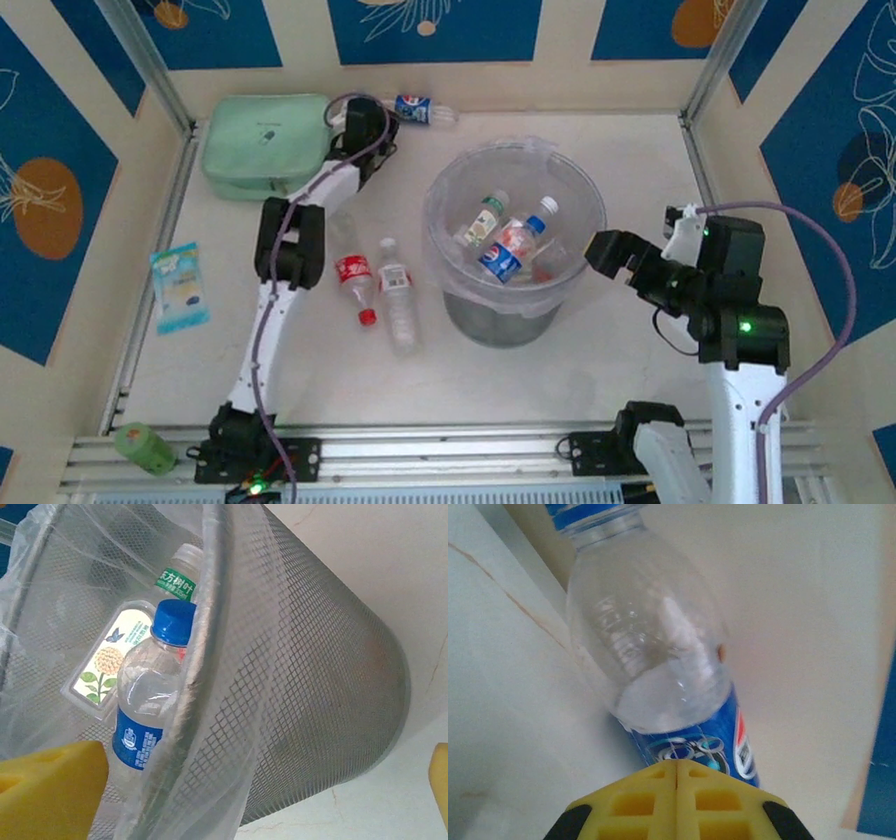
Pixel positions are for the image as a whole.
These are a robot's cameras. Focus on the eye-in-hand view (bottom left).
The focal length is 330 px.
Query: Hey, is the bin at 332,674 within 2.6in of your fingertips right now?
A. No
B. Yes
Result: A
